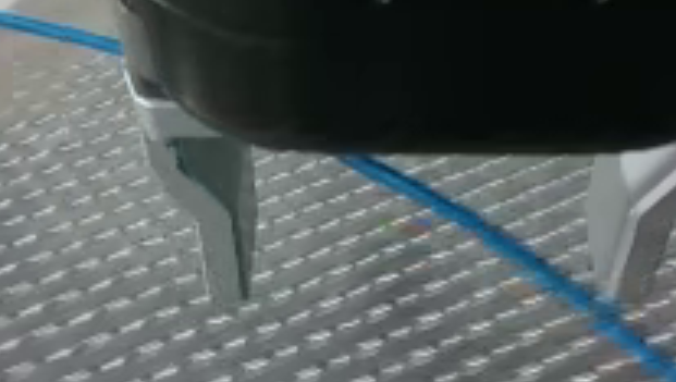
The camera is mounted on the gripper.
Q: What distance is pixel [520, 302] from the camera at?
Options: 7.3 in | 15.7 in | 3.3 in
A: 15.7 in
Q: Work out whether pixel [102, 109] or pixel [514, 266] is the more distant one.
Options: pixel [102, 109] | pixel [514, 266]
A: pixel [102, 109]
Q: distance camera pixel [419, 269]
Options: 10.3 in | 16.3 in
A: 16.3 in
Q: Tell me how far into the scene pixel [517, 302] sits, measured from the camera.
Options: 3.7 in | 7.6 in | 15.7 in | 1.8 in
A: 15.7 in
